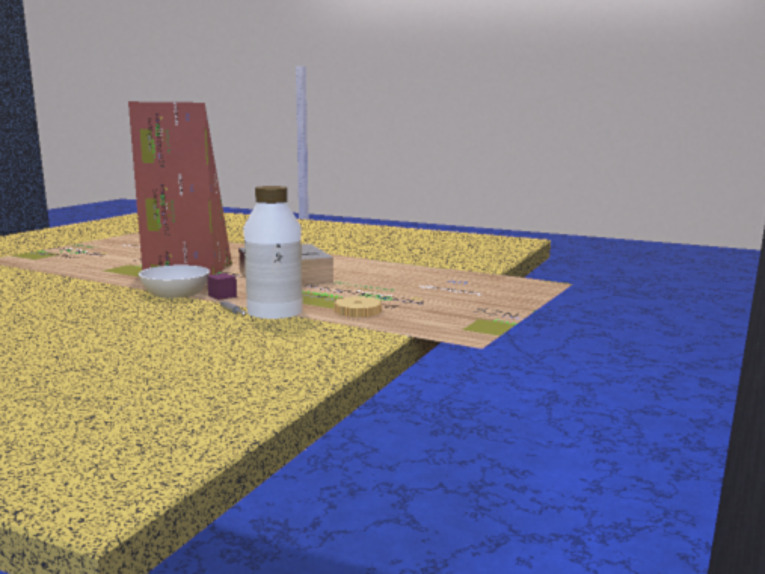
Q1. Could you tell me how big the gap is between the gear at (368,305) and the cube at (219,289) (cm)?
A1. 11.4

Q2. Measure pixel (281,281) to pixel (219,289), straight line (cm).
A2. 10.0

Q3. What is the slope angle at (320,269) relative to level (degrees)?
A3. 90

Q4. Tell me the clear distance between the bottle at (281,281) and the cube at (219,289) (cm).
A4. 4.4

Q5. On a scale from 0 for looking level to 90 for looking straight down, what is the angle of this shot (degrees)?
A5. 13

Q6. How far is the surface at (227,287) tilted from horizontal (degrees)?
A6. 90

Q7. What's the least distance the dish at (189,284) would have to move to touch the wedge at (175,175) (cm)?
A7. 5.5

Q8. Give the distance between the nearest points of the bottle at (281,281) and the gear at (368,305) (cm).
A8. 3.1

